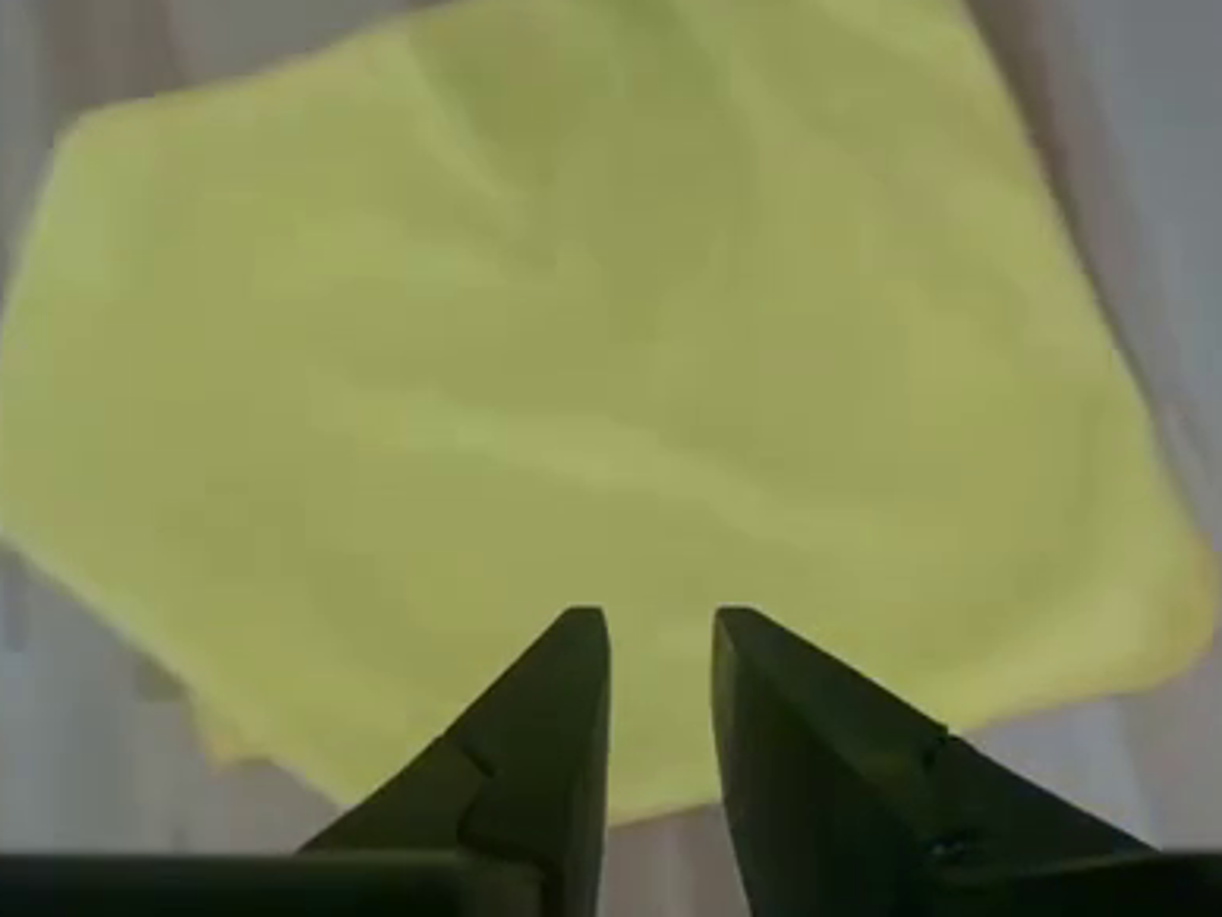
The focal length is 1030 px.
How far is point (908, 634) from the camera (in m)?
0.30
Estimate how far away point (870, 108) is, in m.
0.33
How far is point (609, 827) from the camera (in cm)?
31.2
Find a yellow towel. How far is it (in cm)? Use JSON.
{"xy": [546, 307], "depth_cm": 34.4}
